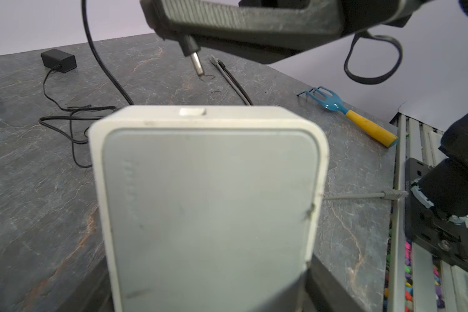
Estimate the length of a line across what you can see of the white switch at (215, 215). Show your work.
Physical size ~ 6.6 cm
Edges: (100, 215), (319, 215)
Apparent size = 319 - 100 = 219 px
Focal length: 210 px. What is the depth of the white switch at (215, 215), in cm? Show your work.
Depth = focal length * physical size / apparent size = 210 * 6.6 / 219 = 6.3 cm
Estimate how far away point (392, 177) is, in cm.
36.2
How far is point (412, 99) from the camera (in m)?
0.544
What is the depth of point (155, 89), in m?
0.439
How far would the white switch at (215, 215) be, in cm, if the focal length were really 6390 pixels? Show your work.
Depth = focal length * physical size / apparent size = 6390 * 6.6 / 219 = 192.6 cm
